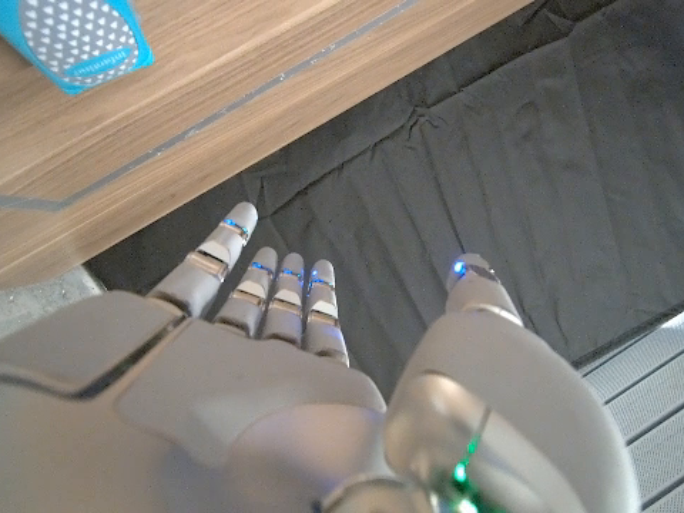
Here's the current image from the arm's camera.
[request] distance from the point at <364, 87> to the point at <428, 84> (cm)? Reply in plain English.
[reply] They're about 25.0 centimeters apart.
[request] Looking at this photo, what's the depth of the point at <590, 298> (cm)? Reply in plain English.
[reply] It's 87.1 centimeters away.
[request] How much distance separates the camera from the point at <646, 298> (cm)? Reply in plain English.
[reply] 88.0 centimeters.
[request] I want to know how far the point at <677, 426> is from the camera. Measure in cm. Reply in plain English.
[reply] 133.0 centimeters.
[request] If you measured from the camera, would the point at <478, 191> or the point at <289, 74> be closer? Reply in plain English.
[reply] The point at <289, 74> is in front.
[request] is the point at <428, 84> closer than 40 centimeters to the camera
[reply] no
